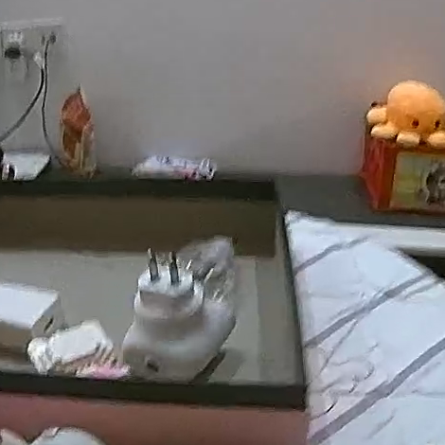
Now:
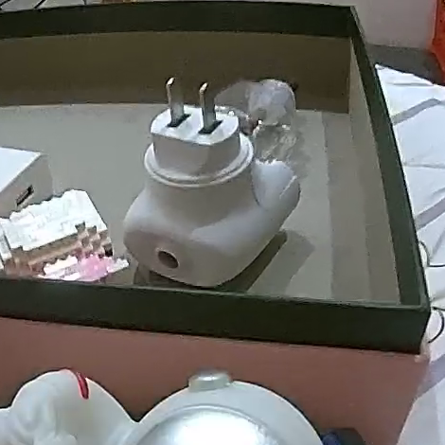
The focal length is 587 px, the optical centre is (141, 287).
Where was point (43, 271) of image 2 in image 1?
[76, 373]
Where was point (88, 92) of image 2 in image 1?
[79, 243]
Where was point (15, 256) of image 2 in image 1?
[56, 364]
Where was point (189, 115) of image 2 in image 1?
[162, 275]
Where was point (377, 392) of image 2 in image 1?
[283, 434]
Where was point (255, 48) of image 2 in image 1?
[206, 212]
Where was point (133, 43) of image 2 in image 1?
[115, 207]
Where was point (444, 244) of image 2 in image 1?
[338, 350]
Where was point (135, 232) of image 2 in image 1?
[131, 350]
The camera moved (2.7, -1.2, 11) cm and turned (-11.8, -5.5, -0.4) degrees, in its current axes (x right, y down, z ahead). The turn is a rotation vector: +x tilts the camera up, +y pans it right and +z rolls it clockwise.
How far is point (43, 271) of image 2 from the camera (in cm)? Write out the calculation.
In image 1: (76, 373)
Lens distortion: small
Without the rotation = (76, 373) rotated by (11.8, 5.5, 0.4) degrees = (133, 251)
Disparity in x = 133 - 43 = 90 px
Pixels from centre = 133 - 141 = -8 px
Depth = (focal length · move right - pixels from centre · move ahead) / disparity = (587 · 2.7 - (-8) · 11) / 90 = (1584.9 - (-88)) / 90 = 1672.9 / 90 = 18.6 cm
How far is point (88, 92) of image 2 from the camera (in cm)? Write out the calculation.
In image 1: (79, 243)
Lens distortion: too large to triangulate
Depth ≈ 33.0 cm
